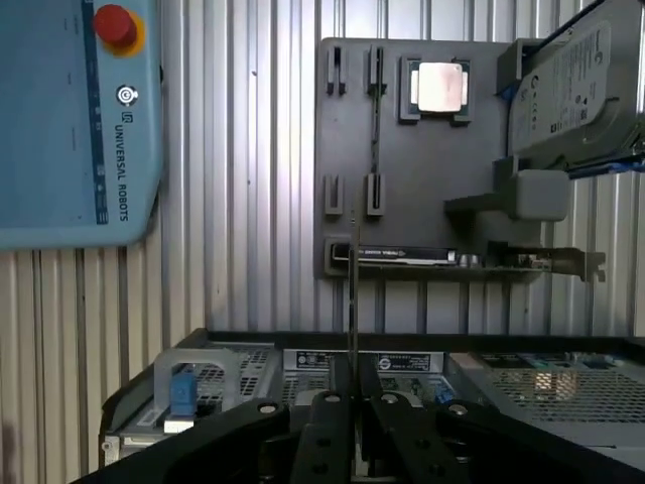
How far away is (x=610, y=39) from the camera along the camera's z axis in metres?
0.234

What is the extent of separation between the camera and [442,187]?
358 mm

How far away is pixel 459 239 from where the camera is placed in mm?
359

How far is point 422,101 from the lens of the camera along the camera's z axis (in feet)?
1.120

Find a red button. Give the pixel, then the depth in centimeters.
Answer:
(116, 25), 30.2 centimeters

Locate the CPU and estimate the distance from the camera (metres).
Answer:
[441, 86], 0.341 metres

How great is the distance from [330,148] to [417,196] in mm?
90

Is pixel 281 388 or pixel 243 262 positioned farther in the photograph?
pixel 243 262

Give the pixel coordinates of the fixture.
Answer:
[423, 180]

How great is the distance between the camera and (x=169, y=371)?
0.226 m

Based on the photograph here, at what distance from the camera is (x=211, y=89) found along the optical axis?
0.362 metres

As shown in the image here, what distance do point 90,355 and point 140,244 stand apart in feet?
0.379

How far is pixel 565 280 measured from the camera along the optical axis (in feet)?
1.222

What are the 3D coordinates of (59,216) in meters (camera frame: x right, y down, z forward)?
(-0.223, -0.026, 0.335)

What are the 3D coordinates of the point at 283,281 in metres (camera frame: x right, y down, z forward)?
(-0.035, 0.033, 0.368)

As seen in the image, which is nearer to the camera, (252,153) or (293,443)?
(293,443)

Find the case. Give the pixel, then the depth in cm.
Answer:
(524,377), 29.6 cm

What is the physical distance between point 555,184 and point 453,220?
5.45 inches

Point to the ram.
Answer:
[353,303]

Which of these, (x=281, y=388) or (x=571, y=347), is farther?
(x=571, y=347)

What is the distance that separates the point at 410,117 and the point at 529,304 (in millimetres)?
207

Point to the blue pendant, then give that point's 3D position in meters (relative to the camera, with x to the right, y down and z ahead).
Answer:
[72, 120], at (-0.210, -0.106, 0.330)

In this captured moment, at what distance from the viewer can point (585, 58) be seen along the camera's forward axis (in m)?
0.254
